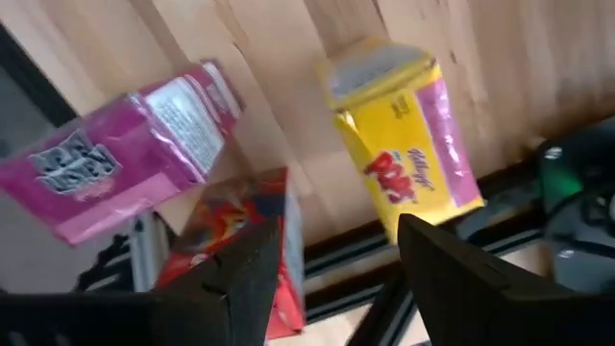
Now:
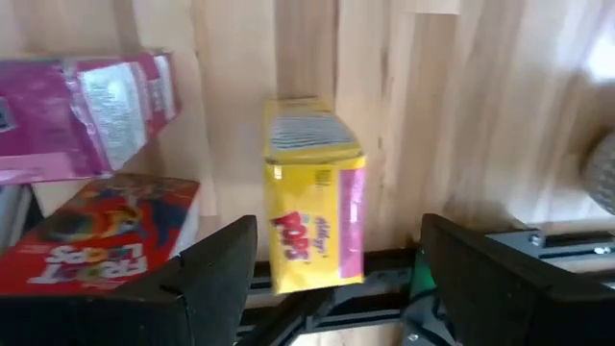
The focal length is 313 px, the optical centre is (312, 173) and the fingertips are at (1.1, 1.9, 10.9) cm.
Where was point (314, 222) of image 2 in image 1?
[407, 156]
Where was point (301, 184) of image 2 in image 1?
[377, 121]
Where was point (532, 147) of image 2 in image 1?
out of view
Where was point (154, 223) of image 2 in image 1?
[260, 215]
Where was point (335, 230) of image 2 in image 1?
[433, 157]
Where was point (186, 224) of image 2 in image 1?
[288, 208]
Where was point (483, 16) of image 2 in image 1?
out of view
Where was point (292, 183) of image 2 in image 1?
[368, 124]
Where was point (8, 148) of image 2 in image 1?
[123, 184]
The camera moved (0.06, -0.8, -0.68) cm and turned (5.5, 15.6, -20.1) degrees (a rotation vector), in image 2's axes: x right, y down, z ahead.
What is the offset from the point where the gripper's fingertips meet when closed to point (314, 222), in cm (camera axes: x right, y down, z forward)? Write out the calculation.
Same point in image 1: (407, 156)
Lens distortion: small
With the camera's turn undone = (407, 156) rotated by (-5.5, -15.6, 20.1) degrees = (316, 204)
Shift in y = 204 - 222 = -18 px
Pixels from centre = 204 - 173 = 31 px
Depth = (focal length * move down - pixels from centre * move ahead) / shift = (313 * (-0.8) - 31 * (-0.68)) / (-18) = (-250.4 - (-21.08)) / (-18) = -229.32 / (-18) = 12.7 cm
Right of the camera = (x - centre x) * depth / focal length = (314 - 312) * 12.7 / 313 = 0.1 cm
Down from the camera = (y - centre y) * depth / focal length = (222 - 173) * 12.7 / 313 = 2.0 cm
Offset = (right, down, depth) - fingertips = (0.1, 2.0, 12.7) - (1.1, 1.9, 10.9) = (-1.0, 0.1, 1.8) cm
Would closing now pinch that exact spot? no
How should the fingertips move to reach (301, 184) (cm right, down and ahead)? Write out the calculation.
Same point in image 1: (377, 121)
Lens distortion: small
With the camera's turn undone = (377, 121) rotated by (-5.5, -15.6, 20.1) degrees = (301, 162)
Shift in y = 162 - 184 = -22 px
Pixels from centre = 162 - 173 = -11 px
Depth = (focal length * move down - pixels from centre * move ahead) / shift = (313 * (-0.8) - (-11) * (-0.68)) / (-22) = (-250.4 - 7.48) / (-22) = -257.88 / (-22) = 11.7 cm
Right of the camera = (x - centre x) * depth / focal length = (301 - 312) * 11.7 / 313 = -0.4 cm
Down from the camera = (y - centre y) * depth / focal length = (184 - 173) * 11.7 / 313 = 0.4 cm
Offset = (right, down, depth) - fingertips = (-0.4, 0.4, 11.7) - (1.1, 1.9, 10.9) = (-1.5, -1.5, 0.8) cm
Would closing now pinch that exact spot? maybe
